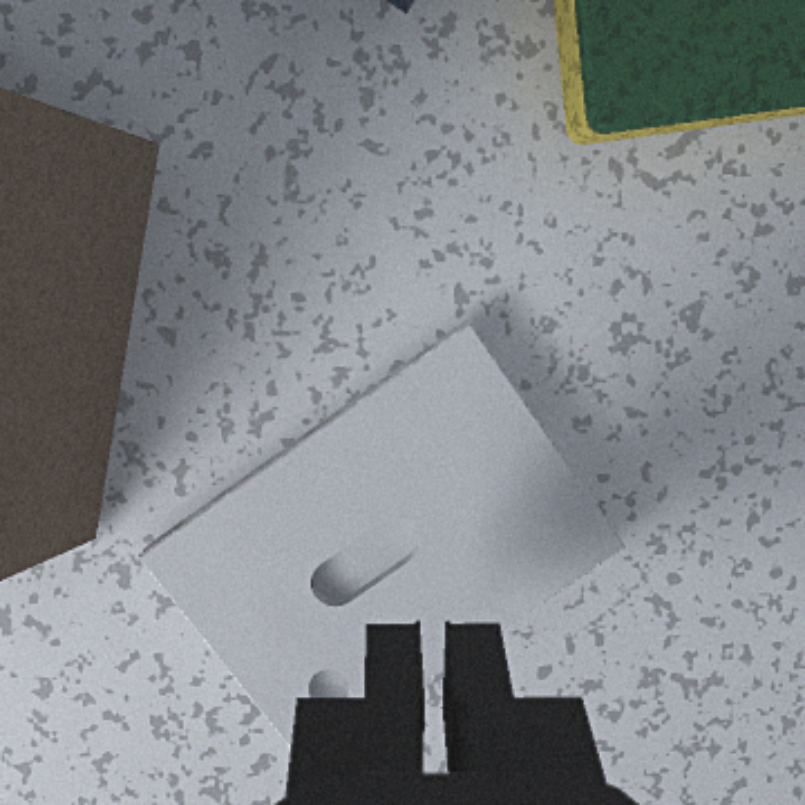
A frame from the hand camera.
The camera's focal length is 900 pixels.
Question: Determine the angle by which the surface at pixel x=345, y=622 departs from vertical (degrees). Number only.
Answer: 90

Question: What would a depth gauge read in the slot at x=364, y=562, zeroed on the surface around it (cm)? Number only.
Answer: 0.4

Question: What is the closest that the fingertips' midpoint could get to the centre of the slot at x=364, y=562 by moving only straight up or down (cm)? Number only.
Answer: 1.7

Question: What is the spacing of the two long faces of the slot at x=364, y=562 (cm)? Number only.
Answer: 1.1

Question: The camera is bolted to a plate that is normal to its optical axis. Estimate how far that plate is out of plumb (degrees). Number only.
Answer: 80

